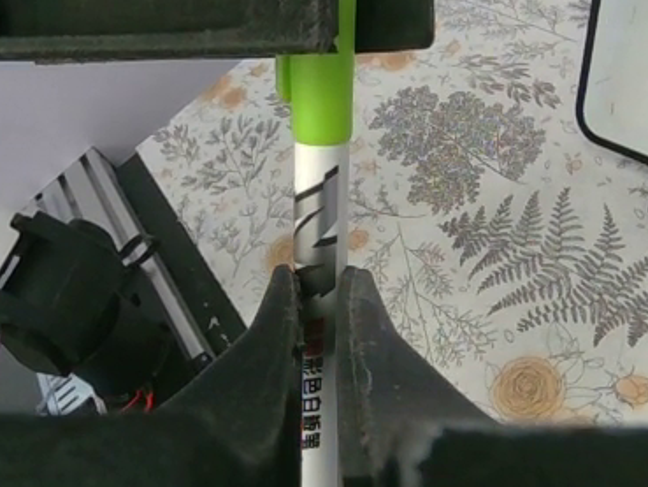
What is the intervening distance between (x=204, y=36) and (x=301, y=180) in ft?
0.11

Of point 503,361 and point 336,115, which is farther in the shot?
point 503,361

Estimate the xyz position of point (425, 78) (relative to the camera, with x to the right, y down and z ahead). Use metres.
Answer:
(0.083, -0.135, 0.613)

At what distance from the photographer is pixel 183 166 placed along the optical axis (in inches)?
27.48

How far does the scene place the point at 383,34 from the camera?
5.08 inches

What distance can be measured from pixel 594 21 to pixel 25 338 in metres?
0.39

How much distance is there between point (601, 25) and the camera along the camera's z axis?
1.457ft

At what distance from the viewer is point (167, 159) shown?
715mm

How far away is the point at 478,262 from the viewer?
490mm

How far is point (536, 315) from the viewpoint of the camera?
45.0cm

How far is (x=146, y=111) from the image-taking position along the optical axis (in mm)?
794

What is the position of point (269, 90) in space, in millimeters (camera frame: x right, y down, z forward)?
(-51, -144, 706)

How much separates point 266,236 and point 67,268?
0.17 metres

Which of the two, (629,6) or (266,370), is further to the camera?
(629,6)

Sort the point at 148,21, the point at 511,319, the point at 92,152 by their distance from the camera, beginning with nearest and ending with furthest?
the point at 148,21, the point at 511,319, the point at 92,152

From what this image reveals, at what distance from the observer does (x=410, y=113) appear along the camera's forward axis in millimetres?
598

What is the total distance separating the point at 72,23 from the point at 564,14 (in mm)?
527

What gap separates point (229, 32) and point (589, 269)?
0.38 metres

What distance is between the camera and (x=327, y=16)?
10.7cm

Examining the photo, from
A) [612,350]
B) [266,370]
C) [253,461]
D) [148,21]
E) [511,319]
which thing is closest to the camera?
[253,461]

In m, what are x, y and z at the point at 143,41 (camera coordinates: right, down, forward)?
(-0.029, -0.032, 0.120)

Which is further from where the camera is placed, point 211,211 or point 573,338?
point 211,211

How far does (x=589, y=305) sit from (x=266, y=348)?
374 millimetres
